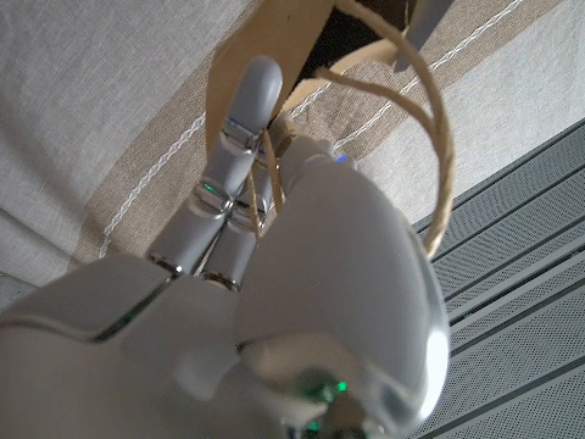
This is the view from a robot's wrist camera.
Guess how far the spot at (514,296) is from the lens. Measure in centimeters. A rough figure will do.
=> About 108 cm from the camera.
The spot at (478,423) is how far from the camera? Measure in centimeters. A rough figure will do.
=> 96 cm or so.
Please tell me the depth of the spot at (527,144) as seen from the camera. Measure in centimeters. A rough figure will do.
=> Depth: 65 cm.
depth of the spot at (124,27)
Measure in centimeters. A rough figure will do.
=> About 41 cm from the camera.
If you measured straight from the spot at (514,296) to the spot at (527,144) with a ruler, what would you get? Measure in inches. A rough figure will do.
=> 28 in
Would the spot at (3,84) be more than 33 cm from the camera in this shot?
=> Yes.
